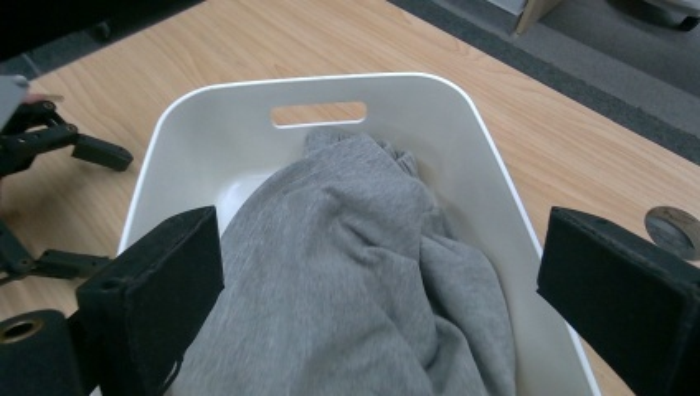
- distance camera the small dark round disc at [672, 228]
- About 29.8 centimetres
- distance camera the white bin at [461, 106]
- About 23.7 centimetres
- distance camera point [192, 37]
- About 41.5 centimetres
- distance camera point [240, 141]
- About 27.6 centimetres
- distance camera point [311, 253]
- About 18.2 centimetres
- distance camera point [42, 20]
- About 120.1 centimetres
